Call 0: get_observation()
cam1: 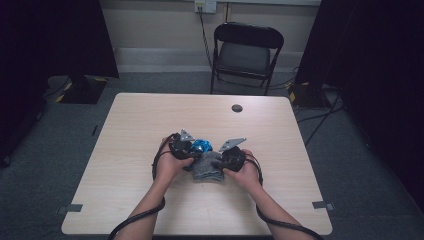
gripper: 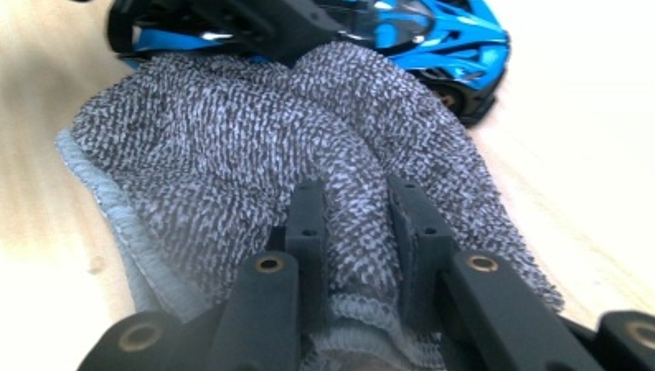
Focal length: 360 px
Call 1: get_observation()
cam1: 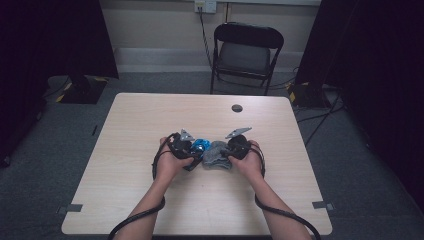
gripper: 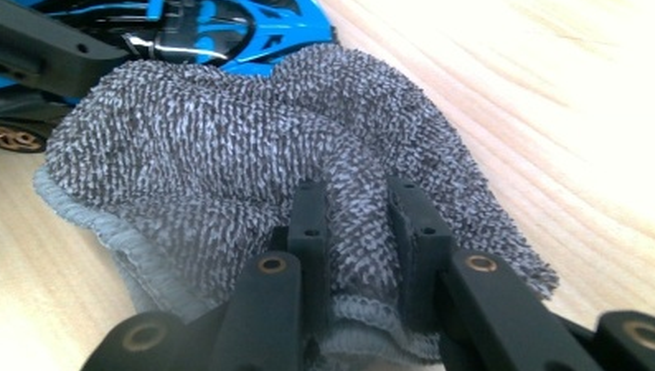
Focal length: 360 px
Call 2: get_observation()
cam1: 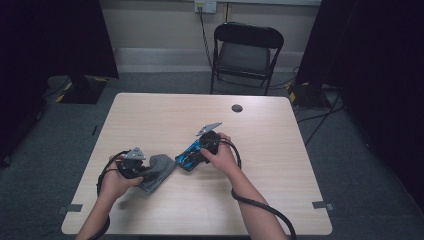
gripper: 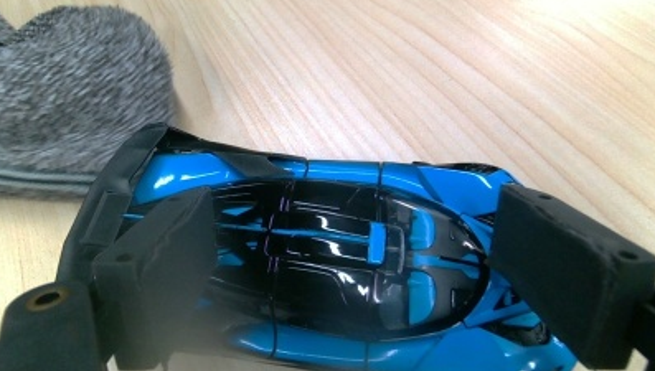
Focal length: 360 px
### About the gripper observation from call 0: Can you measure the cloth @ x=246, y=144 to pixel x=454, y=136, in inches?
2.1

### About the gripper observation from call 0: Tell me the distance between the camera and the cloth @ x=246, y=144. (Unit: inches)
3.5

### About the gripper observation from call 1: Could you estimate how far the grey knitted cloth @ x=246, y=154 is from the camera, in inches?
3.4

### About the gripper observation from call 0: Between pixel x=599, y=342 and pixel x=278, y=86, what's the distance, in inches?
3.4

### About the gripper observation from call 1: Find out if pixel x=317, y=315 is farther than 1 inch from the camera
yes

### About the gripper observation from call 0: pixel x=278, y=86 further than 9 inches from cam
no

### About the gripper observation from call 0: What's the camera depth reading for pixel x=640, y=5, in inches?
6.5

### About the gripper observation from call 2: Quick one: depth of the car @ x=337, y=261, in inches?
3.7

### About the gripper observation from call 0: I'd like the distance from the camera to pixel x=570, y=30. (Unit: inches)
6.3

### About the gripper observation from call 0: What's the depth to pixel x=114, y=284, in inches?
4.7

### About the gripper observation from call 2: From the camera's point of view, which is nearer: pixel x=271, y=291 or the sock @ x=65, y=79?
pixel x=271, y=291

